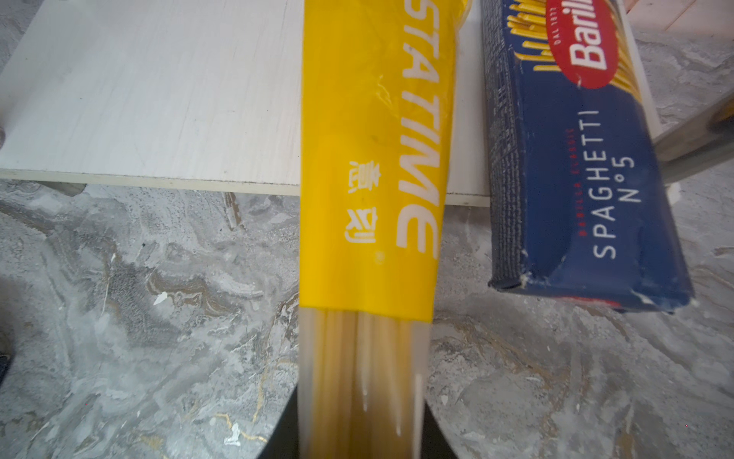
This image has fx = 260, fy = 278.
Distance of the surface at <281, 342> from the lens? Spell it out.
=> twenty centimetres
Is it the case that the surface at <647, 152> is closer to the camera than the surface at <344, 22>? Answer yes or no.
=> no
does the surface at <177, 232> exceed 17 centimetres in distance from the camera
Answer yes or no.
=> yes
